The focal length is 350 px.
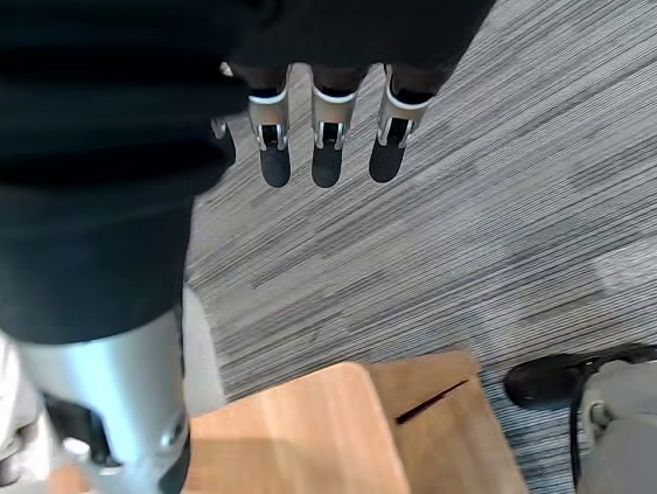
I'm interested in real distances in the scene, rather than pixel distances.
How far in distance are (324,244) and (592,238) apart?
0.49 m

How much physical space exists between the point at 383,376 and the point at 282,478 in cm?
9.2

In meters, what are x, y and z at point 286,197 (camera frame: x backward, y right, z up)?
(-0.913, -0.110, 0.126)

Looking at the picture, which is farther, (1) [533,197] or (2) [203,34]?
(1) [533,197]

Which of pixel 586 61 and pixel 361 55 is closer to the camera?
pixel 361 55

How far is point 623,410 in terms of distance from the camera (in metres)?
0.26

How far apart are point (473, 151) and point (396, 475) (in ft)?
2.14

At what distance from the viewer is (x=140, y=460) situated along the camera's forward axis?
2.65 inches

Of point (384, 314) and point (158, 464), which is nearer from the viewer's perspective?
point (158, 464)

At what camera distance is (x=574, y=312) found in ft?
1.92

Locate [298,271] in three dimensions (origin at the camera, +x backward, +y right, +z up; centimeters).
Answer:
(-85.1, -7.5, -6.0)

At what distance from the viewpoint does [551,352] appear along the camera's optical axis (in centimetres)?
58.6

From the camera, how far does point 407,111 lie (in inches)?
5.32

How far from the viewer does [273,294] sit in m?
0.87

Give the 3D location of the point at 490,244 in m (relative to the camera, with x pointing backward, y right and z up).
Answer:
(-0.661, 0.292, 0.003)

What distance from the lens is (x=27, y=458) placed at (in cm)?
48.1

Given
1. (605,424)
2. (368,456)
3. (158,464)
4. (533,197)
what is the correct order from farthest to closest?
(533,197) > (605,424) > (368,456) > (158,464)

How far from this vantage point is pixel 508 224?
0.65 m

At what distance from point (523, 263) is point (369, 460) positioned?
1.779 ft

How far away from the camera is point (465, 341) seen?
0.65m

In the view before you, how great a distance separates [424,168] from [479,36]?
283mm

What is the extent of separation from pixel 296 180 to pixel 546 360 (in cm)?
64.5

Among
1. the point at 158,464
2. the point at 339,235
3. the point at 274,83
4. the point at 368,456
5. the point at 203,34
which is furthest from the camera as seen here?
the point at 339,235
